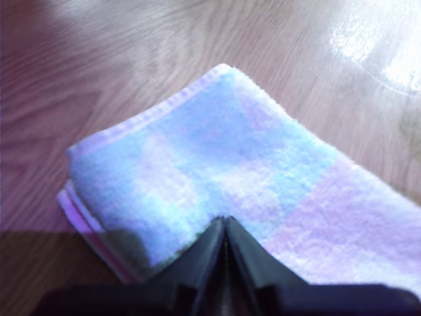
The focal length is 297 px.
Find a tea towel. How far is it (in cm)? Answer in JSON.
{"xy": [223, 191], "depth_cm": 14.8}
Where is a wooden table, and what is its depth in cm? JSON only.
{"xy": [99, 59], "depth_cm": 18.6}
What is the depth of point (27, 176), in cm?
13.3
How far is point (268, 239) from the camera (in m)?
0.140
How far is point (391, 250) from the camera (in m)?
0.148
